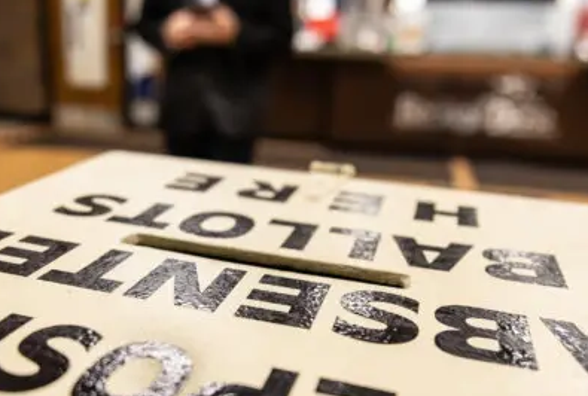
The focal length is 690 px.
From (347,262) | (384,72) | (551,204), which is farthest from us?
(384,72)

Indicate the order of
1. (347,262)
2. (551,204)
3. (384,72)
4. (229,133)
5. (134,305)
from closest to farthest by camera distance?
(134,305) < (347,262) < (551,204) < (229,133) < (384,72)

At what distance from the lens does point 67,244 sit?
2.71 ft

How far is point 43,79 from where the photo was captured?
6.79 metres

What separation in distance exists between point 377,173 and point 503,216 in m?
3.58

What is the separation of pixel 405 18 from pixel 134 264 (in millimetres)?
6309

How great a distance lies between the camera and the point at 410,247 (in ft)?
2.98

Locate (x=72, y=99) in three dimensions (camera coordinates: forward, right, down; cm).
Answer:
(684, -221, -98)

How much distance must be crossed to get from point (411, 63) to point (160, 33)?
3.29m

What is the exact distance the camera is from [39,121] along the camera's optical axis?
6.80m

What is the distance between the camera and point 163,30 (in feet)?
6.64

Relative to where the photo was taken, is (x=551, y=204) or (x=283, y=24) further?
(x=283, y=24)

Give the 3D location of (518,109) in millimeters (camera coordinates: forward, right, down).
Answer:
(5022, 1574, -618)

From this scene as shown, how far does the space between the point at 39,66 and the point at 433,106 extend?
3919mm

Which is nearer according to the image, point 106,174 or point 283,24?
point 106,174

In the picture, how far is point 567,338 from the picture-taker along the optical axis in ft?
2.16

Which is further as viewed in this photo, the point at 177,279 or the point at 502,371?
the point at 177,279

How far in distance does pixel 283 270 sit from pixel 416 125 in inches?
177

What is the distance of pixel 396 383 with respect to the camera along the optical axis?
0.55 meters

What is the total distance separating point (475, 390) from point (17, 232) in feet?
1.94

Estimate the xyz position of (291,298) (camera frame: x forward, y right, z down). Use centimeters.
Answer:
(71, 0, 10)

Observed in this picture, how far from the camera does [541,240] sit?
0.97m

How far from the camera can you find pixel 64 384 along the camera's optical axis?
20.3 inches
